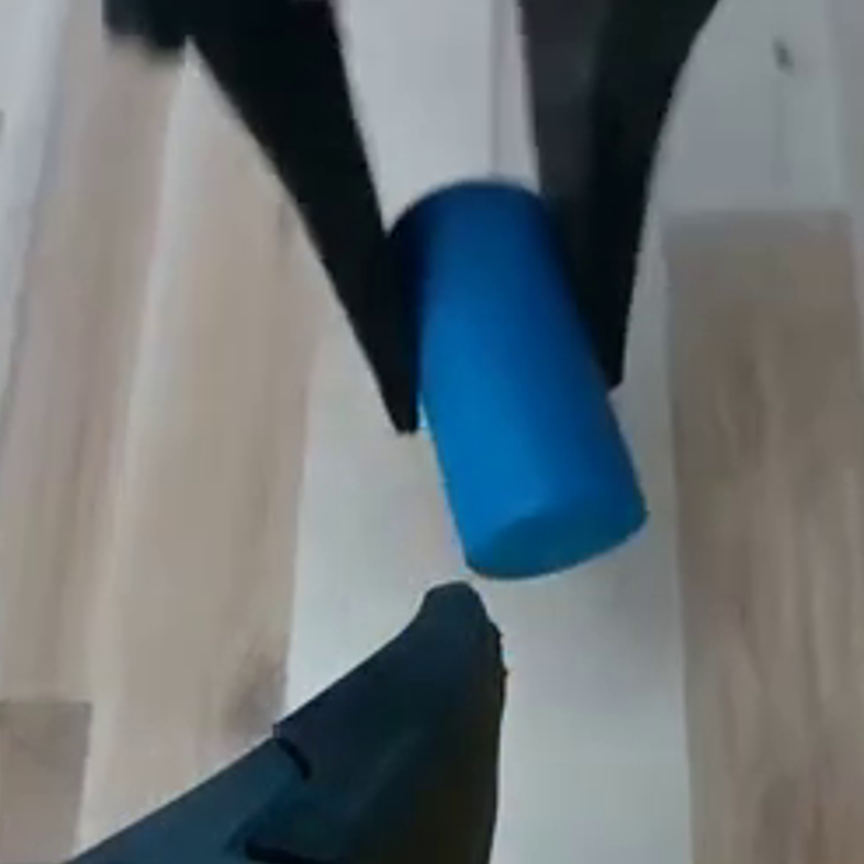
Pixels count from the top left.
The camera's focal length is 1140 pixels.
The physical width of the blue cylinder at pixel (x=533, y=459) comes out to 3.1 cm.
